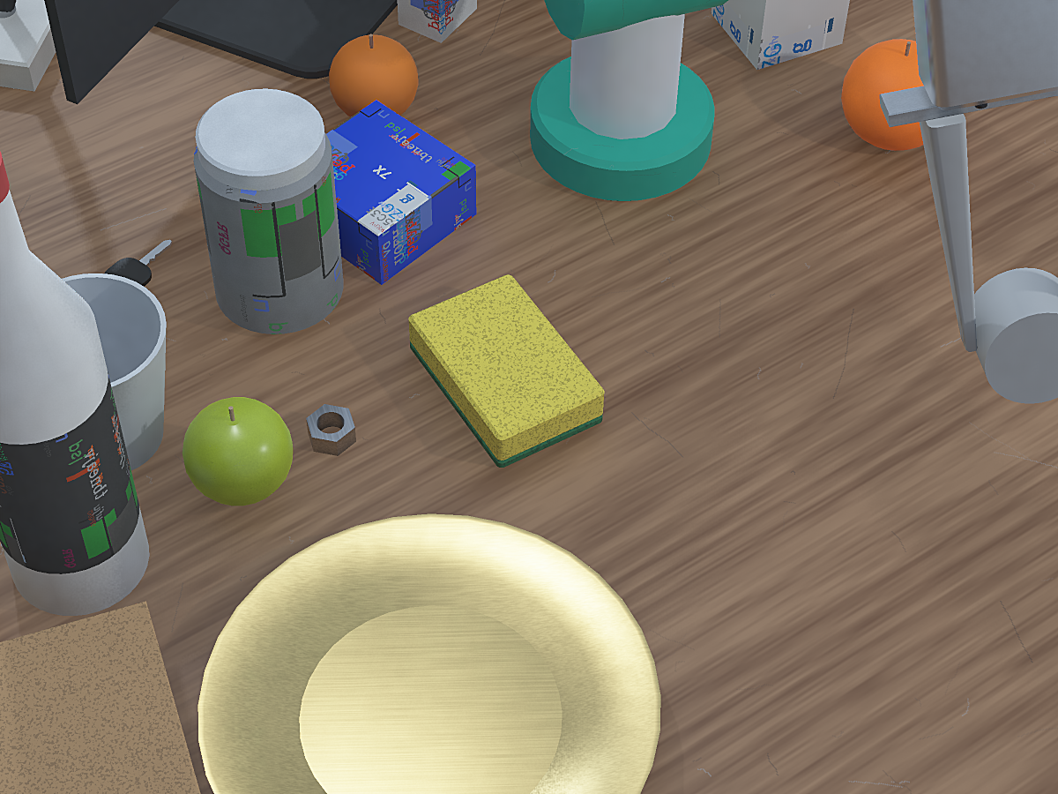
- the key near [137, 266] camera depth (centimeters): 122.2
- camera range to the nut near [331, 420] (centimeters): 114.0
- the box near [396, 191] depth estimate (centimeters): 120.8
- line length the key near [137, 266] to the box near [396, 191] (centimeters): 17.0
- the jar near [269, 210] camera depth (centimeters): 110.3
